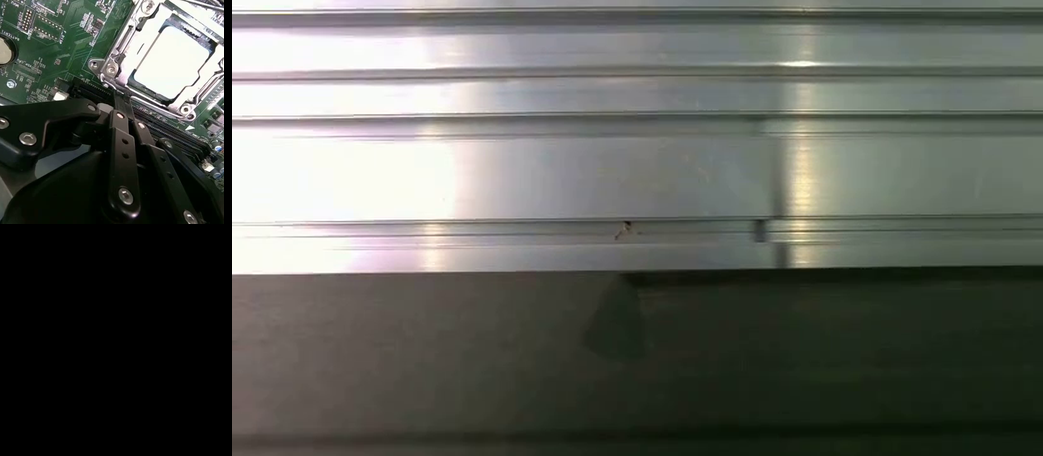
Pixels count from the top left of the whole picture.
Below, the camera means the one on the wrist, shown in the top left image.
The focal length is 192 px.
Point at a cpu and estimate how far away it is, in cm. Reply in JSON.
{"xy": [172, 60], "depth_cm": 13.4}
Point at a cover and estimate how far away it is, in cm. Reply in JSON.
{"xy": [130, 35], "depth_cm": 12.8}
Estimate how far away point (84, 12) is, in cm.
12.7
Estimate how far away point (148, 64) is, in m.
0.136
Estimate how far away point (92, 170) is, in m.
0.078
